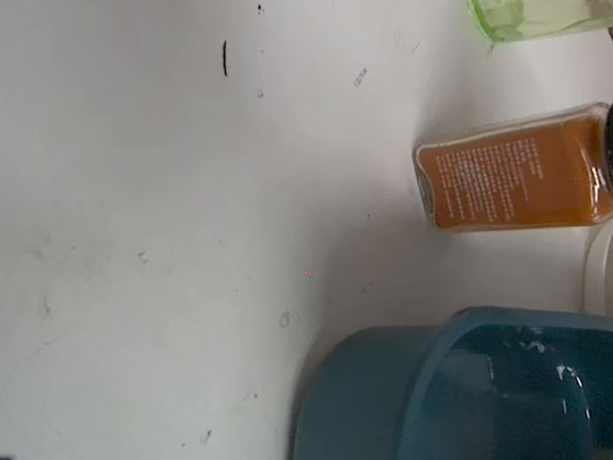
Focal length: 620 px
In this photo, of point (199, 371) and point (346, 183), the one closer to the camera is point (199, 371).
In this image, the depth of point (217, 372) is roughly 228 mm.
The distance separating point (199, 371) and point (334, 163) is roughly 100 mm.
